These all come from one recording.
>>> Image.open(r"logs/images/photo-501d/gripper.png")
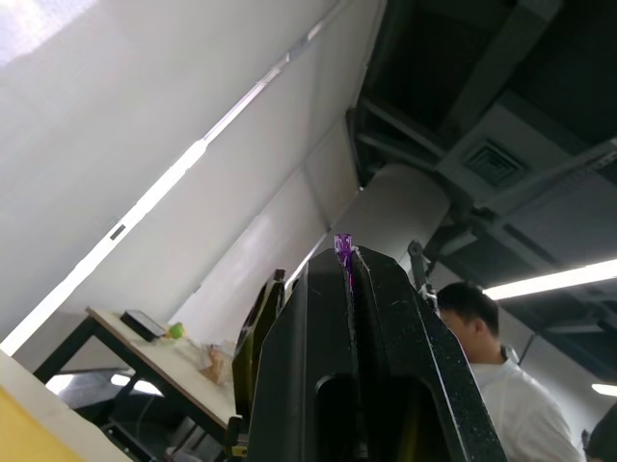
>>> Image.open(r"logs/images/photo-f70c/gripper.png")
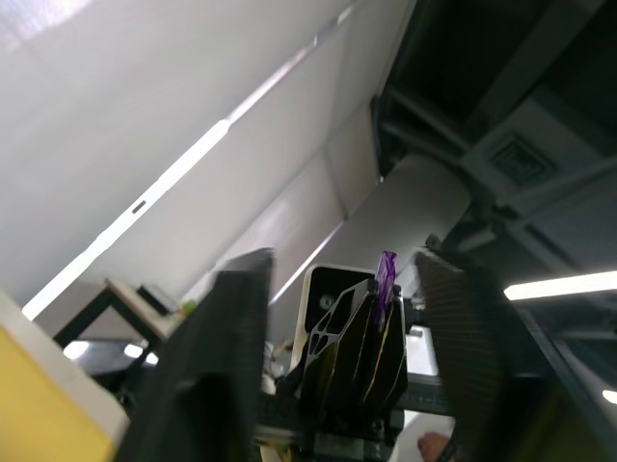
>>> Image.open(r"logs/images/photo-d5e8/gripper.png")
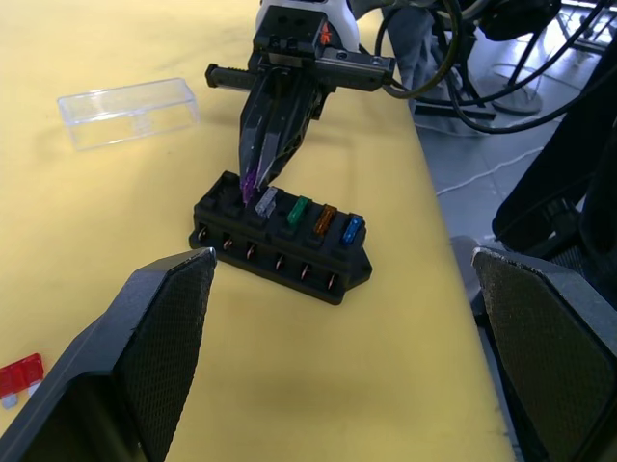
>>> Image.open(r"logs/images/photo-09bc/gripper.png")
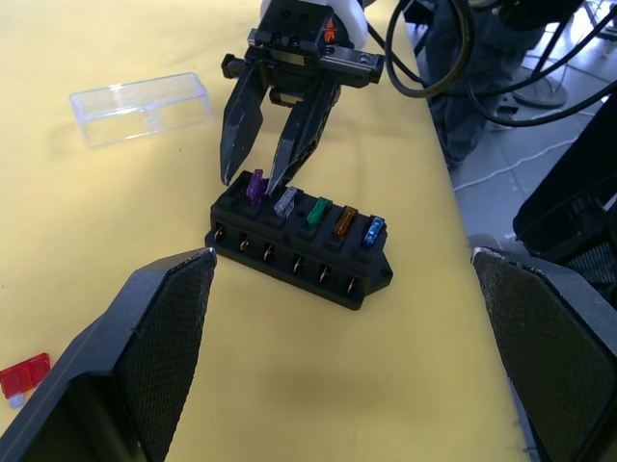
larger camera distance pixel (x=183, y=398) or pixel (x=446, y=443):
Pixel (x=446, y=443).
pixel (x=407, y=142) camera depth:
0.308 m.
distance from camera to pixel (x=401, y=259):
0.232 m.
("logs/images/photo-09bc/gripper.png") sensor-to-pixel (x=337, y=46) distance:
0.210 m.
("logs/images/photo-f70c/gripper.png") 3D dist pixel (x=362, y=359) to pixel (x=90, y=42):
1.037 m.
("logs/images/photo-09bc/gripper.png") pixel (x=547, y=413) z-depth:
0.071 m.
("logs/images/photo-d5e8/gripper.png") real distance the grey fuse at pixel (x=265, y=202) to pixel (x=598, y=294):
0.157 m.
